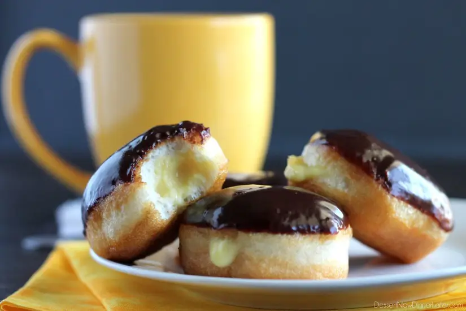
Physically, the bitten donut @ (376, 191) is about 0.073 meters in length.
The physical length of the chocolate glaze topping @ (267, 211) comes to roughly 0.064 meters.
